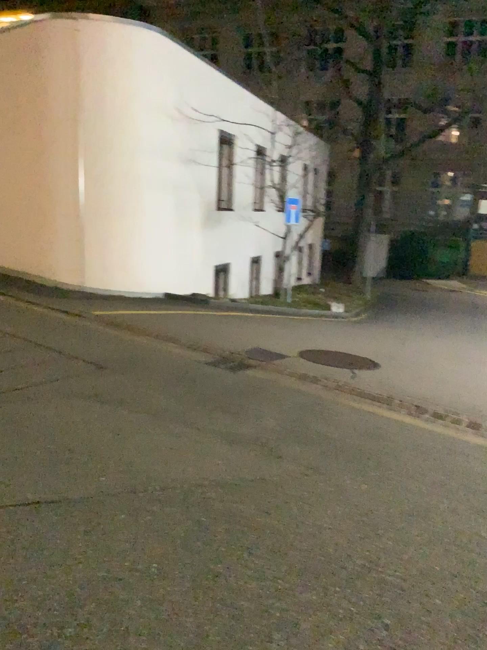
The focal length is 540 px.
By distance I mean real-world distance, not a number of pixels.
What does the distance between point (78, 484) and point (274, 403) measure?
209 cm

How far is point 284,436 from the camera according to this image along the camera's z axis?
4086 millimetres

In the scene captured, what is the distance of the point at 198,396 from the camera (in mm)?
4816

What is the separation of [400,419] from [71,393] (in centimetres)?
283

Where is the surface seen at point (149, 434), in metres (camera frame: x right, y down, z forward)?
(-0.68, 0.85, 3.93)

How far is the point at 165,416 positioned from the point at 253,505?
1.42m

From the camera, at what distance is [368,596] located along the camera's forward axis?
2.42 metres

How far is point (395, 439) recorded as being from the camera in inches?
165

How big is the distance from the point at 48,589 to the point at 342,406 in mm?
3106

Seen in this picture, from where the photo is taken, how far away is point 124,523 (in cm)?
279

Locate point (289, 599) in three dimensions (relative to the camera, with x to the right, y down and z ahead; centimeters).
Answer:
(20, 122, 235)

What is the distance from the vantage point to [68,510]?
2863 mm

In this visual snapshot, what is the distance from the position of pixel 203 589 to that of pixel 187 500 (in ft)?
2.39

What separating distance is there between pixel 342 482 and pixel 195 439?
110cm

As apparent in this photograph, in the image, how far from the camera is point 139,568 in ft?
8.07

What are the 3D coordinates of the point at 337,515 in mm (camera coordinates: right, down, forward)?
(535, 1113, 3045)

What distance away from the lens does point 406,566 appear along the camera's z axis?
2652mm

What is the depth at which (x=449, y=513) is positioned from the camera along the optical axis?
3178 mm
